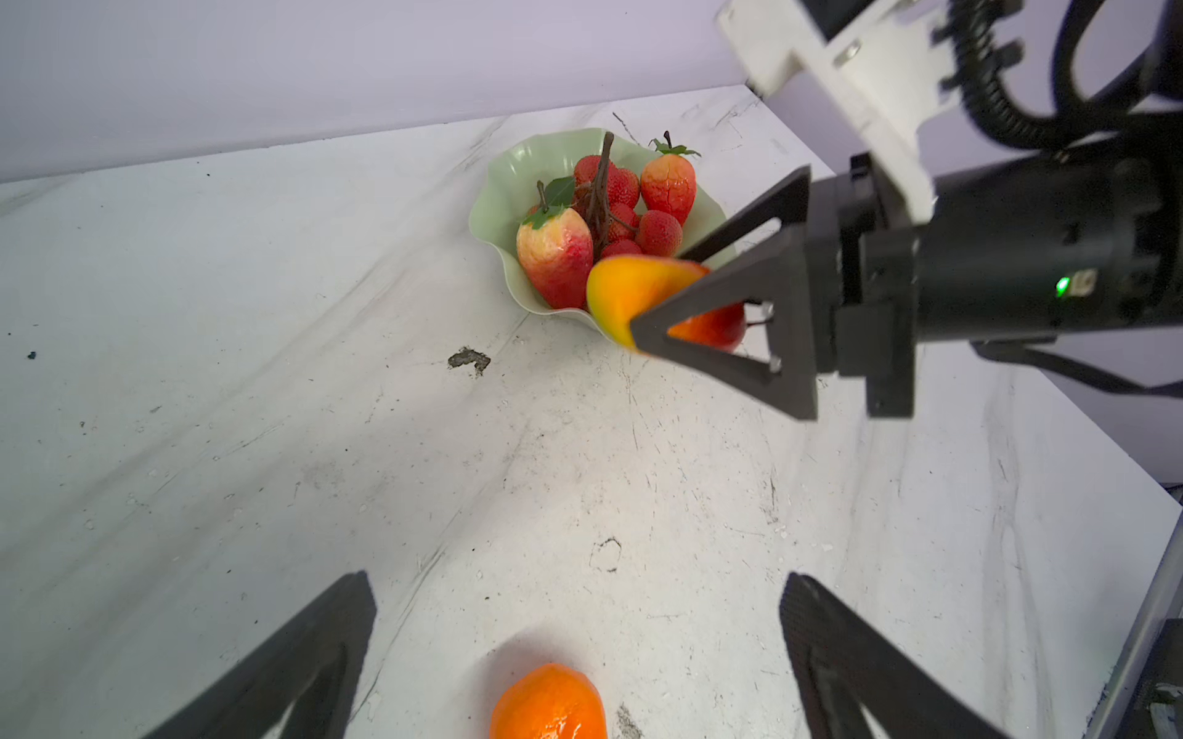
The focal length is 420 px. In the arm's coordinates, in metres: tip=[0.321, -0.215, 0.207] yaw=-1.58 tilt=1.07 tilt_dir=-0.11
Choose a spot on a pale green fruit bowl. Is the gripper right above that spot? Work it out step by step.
Pale green fruit bowl: pixel (506, 185)
Spot straight below the gripper: (518, 641)
Offset right in the image ≈ -0.040 m
Offset up in the image ≈ 0.309 m
Image right, in the arm's axes = (cos(yaw), sin(yaw)) = (cos(-1.58), sin(-1.58)) = (-0.009, -1.000)
Image up, in the arm's axes = (-sin(yaw), cos(yaw)) = (1.000, -0.009)
Move = offset right × image right + offset up × image up = -0.040 × (-0.009, -1.000) + 0.309 × (1.000, -0.009) = (0.309, 0.037) m
New position = tip + move = (0.321, -0.215) + (0.309, 0.037) = (0.630, -0.178) m
Length of the move = √(0.309² + 0.037²) = 0.311 m
Lined up (within 0.02 m)? 0.311 ≥ 0.02, so no
